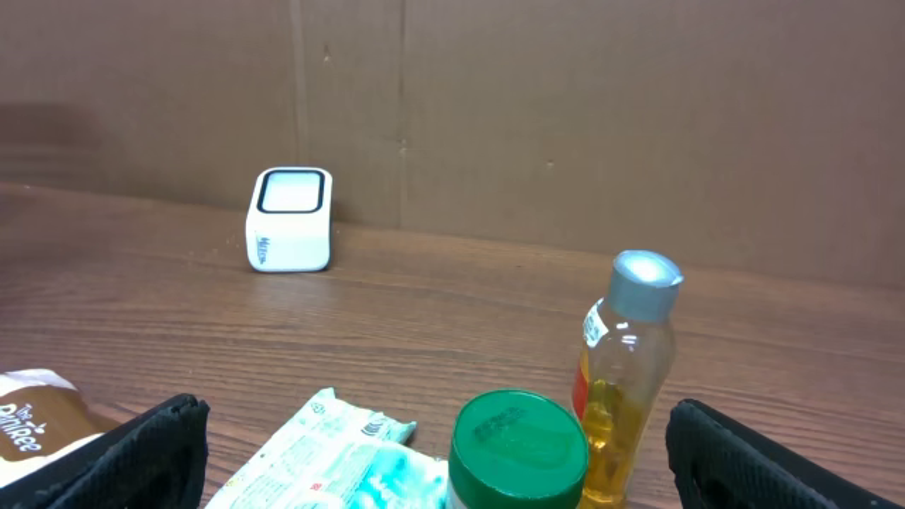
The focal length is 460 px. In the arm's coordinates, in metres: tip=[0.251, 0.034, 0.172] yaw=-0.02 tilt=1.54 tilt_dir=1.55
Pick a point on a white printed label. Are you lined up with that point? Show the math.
White printed label: pixel (596, 330)
Spot straight below the gripper: below the picture
Error right in the picture ~ 0.076 m
Error up in the picture ~ 0.120 m
Picture right, in the arm's axes = (cos(yaw), sin(yaw)) = (cos(-0.02), sin(-0.02)) = (1.000, -0.020)
Picture up, in the arm's axes = (-sin(yaw), cos(yaw)) = (0.020, 1.000)
Move = error right * picture right + error up * picture up = 0.076 * (1.000, -0.020) + 0.120 * (0.020, 1.000) = (0.078, 0.118) m
Goal = tip + move = (0.251, 0.034) + (0.078, 0.118) = (0.329, 0.152) m
Length of the move = sqrt(0.078**2 + 0.118**2) = 0.141 m
Lined up (within 0.02 m)? 0.141 >= 0.02, so no
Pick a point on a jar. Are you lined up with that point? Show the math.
Jar: pixel (519, 446)
Spot straight below the gripper: below the picture
Error right in the picture ~ 0.037 m
Error up in the picture ~ 0.079 m
Picture right, in the arm's axes = (cos(yaw), sin(yaw)) = (cos(-0.02), sin(-0.02)) = (1.000, -0.020)
Picture up, in the arm's axes = (-sin(yaw), cos(yaw)) = (0.020, 1.000)
Move = error right * picture right + error up * picture up = 0.037 * (1.000, -0.020) + 0.079 * (0.020, 1.000) = (0.039, 0.078) m
Goal = tip + move = (0.251, 0.034) + (0.039, 0.078) = (0.290, 0.112) m
Length of the move = sqrt(0.039**2 + 0.078**2) = 0.087 m
Lined up (within 0.02 m)? 0.087 >= 0.02, so no
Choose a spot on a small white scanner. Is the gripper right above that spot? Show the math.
Small white scanner: pixel (287, 221)
Spot straight below the gripper: below the picture
Error right in the picture ~ -0.174 m
Error up in the picture ~ 0.394 m
Picture right, in the arm's axes = (cos(yaw), sin(yaw)) = (cos(-0.02), sin(-0.02)) = (1.000, -0.020)
Picture up, in the arm's axes = (-sin(yaw), cos(yaw)) = (0.020, 1.000)
Move = error right * picture right + error up * picture up = -0.174 * (1.000, -0.020) + 0.394 * (0.020, 1.000) = (-0.166, 0.397) m
Goal = tip + move = (0.251, 0.034) + (-0.166, 0.397) = (0.085, 0.431) m
Length of the move = sqrt((-0.166)**2 + 0.397**2) = 0.430 m
Lined up (within 0.02 m)? 0.430 >= 0.02, so no
